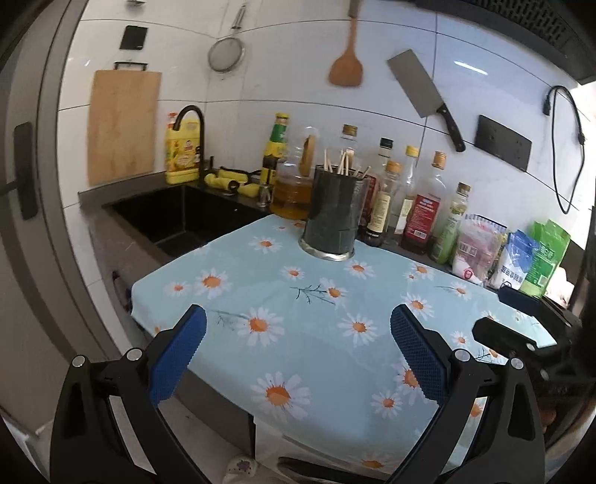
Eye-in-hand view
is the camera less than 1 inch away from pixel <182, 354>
no

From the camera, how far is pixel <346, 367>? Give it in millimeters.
approx. 229 millimeters

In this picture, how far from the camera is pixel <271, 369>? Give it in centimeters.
approx. 21 centimeters

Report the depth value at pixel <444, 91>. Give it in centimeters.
approx. 39 centimeters

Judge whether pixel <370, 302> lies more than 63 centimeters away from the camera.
no

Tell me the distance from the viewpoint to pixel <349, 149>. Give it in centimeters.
approx. 47 centimeters

